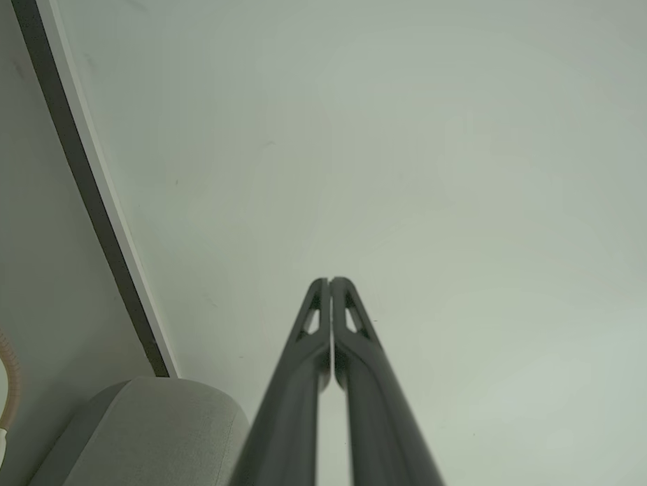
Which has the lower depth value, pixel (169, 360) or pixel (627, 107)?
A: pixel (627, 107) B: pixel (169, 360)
A
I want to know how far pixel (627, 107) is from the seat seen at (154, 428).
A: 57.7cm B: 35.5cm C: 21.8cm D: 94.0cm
D
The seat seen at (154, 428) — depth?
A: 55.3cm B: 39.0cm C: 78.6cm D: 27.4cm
A
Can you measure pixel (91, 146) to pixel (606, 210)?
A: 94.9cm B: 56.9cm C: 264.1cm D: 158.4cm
A
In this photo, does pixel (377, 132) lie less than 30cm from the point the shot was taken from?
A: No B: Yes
A
